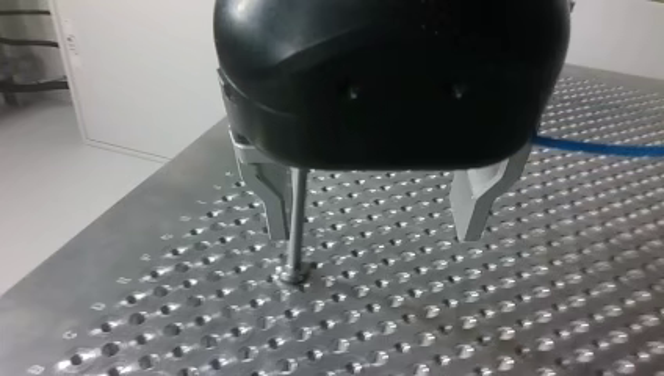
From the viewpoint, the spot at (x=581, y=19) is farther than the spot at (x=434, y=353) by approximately 742 mm.
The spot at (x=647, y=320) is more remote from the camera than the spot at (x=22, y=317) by 40 mm.
